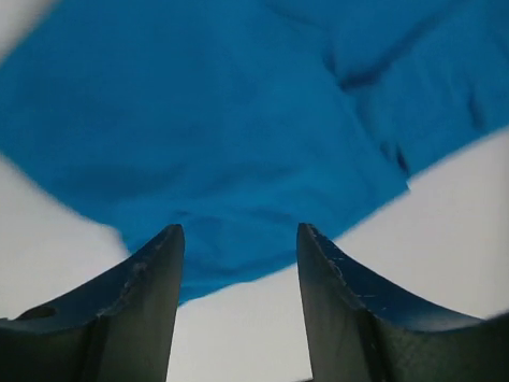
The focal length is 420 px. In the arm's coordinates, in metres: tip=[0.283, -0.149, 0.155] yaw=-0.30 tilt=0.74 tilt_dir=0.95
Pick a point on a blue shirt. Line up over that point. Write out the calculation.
Blue shirt: pixel (218, 105)
Going straight down, the gripper lands at: (183, 168)
Gap right in the picture ≈ 0.025 m
Gap up in the picture ≈ 0.042 m
Picture right, in the arm's axes = (cos(yaw), sin(yaw)) = (cos(-0.30), sin(-0.30)) = (0.955, -0.296)
Picture up, in the arm's axes = (-sin(yaw), cos(yaw)) = (0.296, 0.955)
Move = gap right * picture right + gap up * picture up = 0.025 * (0.955, -0.296) + 0.042 * (0.296, 0.955) = (0.036, 0.033) m
Goal = tip + move = (0.283, -0.149) + (0.036, 0.033) = (0.319, -0.116) m
Distance to move = sqrt(0.036^2 + 0.033^2) = 0.049 m
Already lined up (within 0.02 m)? 0.049 >= 0.02, so no
